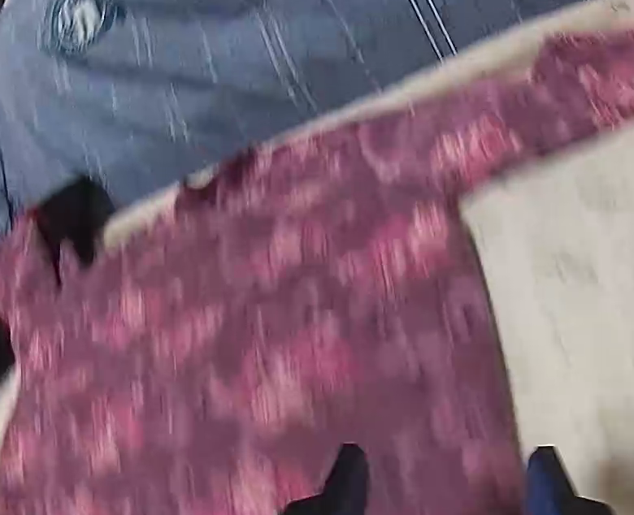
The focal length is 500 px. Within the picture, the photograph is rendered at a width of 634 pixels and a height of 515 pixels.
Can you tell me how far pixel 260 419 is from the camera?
0.222 meters

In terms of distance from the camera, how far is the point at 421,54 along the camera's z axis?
0.438 metres

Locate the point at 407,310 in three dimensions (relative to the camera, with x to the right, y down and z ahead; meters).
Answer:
(0.040, 0.023, 0.215)

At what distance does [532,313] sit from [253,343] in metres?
0.145

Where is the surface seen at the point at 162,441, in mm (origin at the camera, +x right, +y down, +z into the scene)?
(-89, 96, 253)

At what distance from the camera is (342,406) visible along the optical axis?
20.0 centimetres

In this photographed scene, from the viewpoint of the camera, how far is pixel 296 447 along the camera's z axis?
0.200 metres

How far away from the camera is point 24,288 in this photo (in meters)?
0.517

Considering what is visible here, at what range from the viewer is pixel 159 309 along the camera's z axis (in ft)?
1.133

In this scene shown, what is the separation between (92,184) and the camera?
0.604m

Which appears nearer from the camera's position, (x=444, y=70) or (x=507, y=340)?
(x=507, y=340)

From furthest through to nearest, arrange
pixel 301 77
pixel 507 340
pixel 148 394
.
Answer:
pixel 301 77, pixel 148 394, pixel 507 340

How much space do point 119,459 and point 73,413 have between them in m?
0.085

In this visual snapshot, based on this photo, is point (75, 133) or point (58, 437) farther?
point (75, 133)

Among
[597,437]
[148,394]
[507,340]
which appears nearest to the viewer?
[597,437]

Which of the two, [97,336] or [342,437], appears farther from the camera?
[97,336]

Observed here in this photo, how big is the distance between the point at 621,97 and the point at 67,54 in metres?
0.615

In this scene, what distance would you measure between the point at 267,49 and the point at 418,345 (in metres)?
0.388

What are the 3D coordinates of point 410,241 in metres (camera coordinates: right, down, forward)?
(0.046, -0.008, 0.245)

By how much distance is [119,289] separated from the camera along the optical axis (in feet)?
1.281

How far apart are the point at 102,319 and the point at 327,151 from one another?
223 mm

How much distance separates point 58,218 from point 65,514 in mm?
416

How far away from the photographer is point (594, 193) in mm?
204
